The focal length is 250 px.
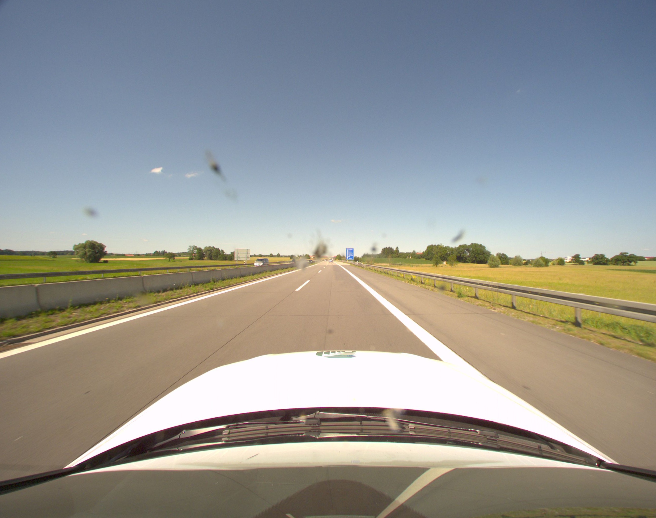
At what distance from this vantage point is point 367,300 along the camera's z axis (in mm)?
8959

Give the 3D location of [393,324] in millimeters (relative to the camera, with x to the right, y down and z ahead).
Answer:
(1468, 1599, 5919)

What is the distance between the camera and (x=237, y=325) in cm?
577

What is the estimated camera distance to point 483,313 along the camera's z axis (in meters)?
6.65

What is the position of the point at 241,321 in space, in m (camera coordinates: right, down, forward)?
(-2.31, 1.58, 6.19)

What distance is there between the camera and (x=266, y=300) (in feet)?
30.5

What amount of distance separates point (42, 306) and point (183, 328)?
4.50m

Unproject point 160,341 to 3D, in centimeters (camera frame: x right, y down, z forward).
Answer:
(-329, 157, 469)

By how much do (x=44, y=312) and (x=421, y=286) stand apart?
47.1ft

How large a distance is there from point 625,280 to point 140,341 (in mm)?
78131

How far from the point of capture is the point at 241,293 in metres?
11.5

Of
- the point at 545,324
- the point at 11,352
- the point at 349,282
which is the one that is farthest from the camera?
the point at 349,282

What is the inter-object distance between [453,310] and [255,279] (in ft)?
54.5

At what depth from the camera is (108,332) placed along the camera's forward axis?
529 cm

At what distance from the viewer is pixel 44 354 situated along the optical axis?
408 centimetres

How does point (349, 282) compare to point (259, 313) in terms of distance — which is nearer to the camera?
point (259, 313)

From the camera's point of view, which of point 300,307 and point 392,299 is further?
point 392,299

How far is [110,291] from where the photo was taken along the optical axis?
8677 millimetres

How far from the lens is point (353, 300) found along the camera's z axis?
30.0 feet

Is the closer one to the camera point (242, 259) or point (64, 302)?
point (64, 302)

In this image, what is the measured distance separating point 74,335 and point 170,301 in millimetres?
4509

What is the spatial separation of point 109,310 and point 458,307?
10632 mm

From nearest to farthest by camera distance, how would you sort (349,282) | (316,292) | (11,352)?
(11,352) → (316,292) → (349,282)
